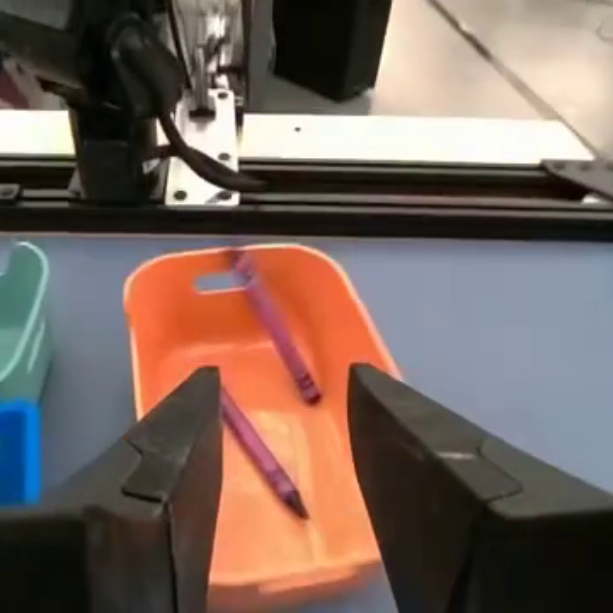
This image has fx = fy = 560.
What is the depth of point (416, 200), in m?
0.395
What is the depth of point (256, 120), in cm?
52.1
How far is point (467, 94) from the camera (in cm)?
247.7
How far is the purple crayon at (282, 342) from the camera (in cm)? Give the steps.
Actual span ≈ 8.7 cm
Edge pixels: (232, 249), (316, 403)
Apparent span = √((316 - 232)² + (403 - 249)²) = 175 px
Distance = focal length × actual span / apparent span = 560 × 8.7 / 175 = 27.8 cm
